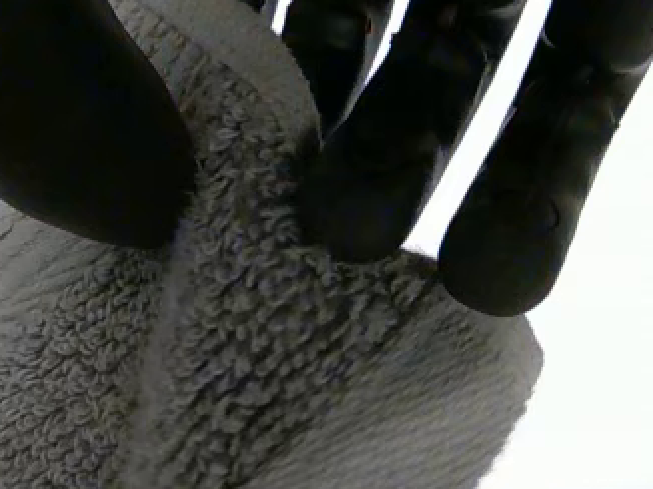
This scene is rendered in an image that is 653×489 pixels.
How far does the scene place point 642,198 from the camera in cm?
44.3

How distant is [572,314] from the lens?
15.80 inches

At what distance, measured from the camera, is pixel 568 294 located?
1.334 feet

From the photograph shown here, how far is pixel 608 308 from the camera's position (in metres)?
0.407

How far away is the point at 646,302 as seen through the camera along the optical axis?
41.4 centimetres

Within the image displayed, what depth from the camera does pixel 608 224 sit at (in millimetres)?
432

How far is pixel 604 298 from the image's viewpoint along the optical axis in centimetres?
40.9

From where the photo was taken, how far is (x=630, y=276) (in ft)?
1.375
